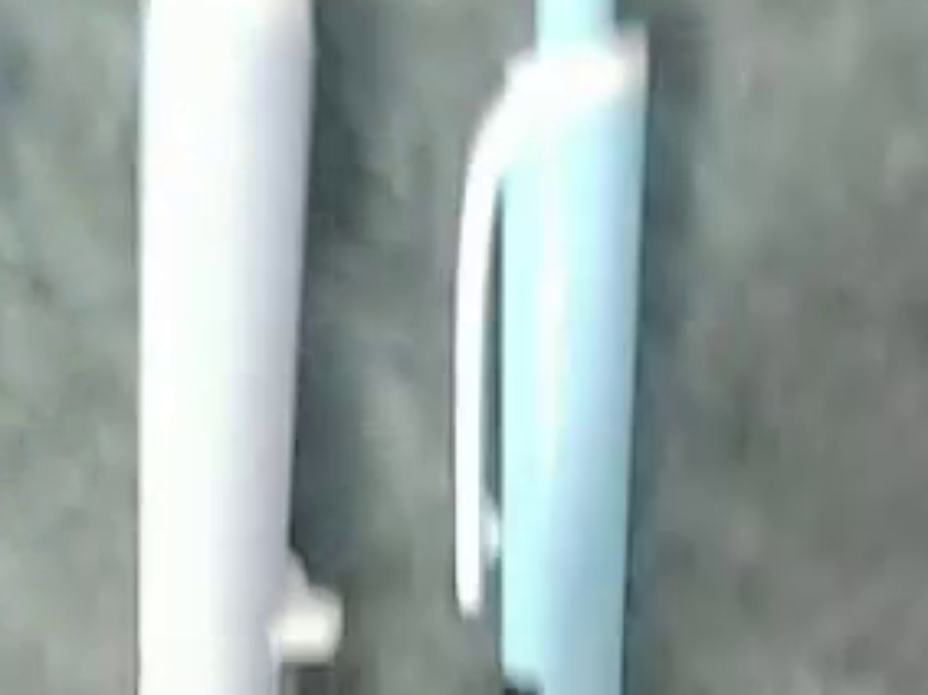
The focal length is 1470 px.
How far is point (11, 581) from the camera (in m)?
0.140
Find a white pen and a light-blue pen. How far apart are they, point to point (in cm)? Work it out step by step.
White pen: at (221, 336), depth ≈ 12.5 cm
Light-blue pen: at (562, 568), depth ≈ 13.2 cm
Gap in the image plane ≈ 3.5 cm
Depth gap = 13.2 − 12.5 = 0.7 cm
Total distance = √(gap in the image plane² + depth gap²) = √(3.5² + 0.7²) = 3.6 cm
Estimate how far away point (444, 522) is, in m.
0.138
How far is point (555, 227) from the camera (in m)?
0.122
